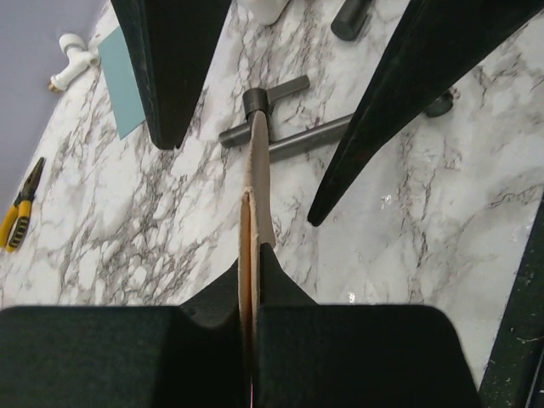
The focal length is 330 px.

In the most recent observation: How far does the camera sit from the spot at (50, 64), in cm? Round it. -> Approximately 58 cm.
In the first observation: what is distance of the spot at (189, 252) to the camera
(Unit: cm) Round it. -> Approximately 39 cm.
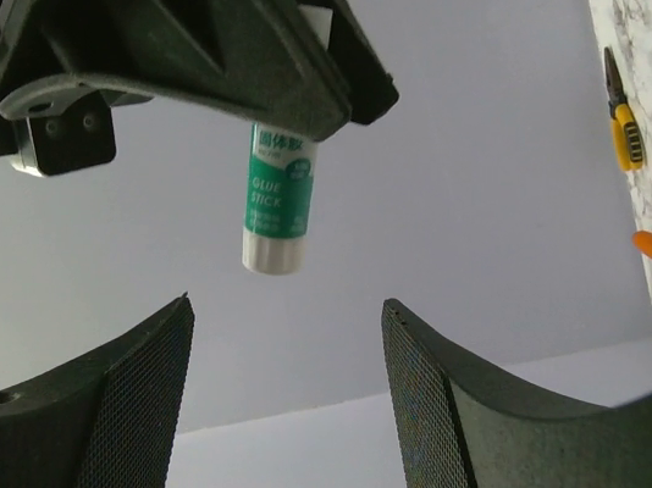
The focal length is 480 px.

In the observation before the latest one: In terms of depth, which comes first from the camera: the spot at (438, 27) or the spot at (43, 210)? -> The spot at (438, 27).
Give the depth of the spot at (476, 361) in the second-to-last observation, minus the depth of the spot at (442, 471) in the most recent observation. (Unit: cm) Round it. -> 16 cm.
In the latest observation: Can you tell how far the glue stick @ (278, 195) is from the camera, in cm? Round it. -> Approximately 14 cm.
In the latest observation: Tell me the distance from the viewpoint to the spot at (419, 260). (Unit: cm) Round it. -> Approximately 78 cm.
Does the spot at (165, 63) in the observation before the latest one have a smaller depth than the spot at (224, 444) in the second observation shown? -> Yes.
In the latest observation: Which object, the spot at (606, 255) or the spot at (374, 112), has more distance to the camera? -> The spot at (606, 255).
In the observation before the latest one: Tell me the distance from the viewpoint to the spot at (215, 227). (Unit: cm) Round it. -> Approximately 38 cm.
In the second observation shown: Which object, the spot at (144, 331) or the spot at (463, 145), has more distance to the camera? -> The spot at (463, 145).
